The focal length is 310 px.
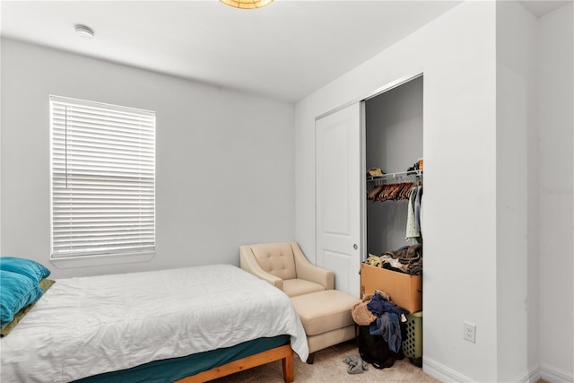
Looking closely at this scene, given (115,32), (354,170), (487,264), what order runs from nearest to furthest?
(487,264) < (115,32) < (354,170)

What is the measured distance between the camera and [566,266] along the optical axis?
2.12 m

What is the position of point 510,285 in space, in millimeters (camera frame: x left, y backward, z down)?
(-1476, -2016, 621)

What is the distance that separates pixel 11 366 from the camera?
57.4 inches

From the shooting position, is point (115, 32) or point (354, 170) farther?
point (354, 170)

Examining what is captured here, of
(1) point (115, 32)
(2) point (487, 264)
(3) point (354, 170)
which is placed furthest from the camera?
(3) point (354, 170)

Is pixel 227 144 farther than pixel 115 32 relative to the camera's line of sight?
Yes

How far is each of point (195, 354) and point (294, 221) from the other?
2308 mm

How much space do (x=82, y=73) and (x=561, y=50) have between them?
12.8ft

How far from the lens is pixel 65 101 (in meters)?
2.79

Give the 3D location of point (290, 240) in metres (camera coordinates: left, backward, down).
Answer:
(-0.04, -3.99, 0.64)

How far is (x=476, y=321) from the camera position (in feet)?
6.60

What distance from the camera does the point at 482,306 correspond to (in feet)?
6.49

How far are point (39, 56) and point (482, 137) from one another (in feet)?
11.8

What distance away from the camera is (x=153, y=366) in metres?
1.80

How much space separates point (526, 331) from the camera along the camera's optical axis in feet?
7.05

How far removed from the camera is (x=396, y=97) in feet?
11.4

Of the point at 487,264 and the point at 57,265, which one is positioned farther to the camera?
the point at 57,265

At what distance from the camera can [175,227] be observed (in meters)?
3.26

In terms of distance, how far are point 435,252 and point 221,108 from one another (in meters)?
2.68

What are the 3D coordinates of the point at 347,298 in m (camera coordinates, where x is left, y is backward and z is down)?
(-0.58, -2.91, 1.01)

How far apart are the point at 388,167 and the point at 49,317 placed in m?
3.30

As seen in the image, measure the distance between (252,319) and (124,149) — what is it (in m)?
2.13
